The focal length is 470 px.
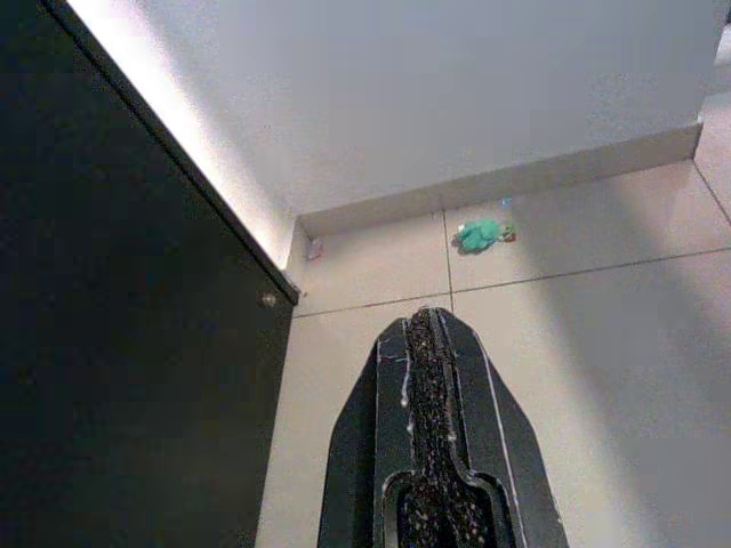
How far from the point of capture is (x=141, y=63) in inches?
30.61

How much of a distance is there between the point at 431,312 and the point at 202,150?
35.58 inches

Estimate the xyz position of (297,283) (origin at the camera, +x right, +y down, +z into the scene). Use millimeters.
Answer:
(-180, 32, 1163)

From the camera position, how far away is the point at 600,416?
2.610 ft

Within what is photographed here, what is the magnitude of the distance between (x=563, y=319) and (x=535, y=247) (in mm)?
187

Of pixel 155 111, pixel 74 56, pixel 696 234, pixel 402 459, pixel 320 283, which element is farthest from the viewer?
pixel 320 283

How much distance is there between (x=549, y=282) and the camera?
963 millimetres

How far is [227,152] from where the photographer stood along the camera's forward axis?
97.7cm

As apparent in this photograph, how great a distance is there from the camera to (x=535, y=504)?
2.42 inches

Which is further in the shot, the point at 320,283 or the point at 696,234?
the point at 320,283

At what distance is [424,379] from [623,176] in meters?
1.167

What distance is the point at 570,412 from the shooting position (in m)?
0.813

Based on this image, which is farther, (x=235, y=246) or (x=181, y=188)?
(x=235, y=246)

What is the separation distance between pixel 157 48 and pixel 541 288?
85.9 centimetres

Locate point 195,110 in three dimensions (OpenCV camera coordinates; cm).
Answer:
(-33.6, -31.0, 89.9)

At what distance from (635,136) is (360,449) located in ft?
3.753

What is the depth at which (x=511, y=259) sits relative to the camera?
102.4 centimetres

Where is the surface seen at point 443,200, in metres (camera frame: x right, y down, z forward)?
(0.184, -0.175, 1.161)

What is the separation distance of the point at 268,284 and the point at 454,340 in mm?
984

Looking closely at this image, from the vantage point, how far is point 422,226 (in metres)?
1.170

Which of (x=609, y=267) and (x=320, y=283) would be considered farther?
(x=320, y=283)

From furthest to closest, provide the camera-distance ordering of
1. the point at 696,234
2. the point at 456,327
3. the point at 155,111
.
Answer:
the point at 696,234, the point at 155,111, the point at 456,327

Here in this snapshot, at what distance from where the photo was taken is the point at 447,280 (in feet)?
3.429
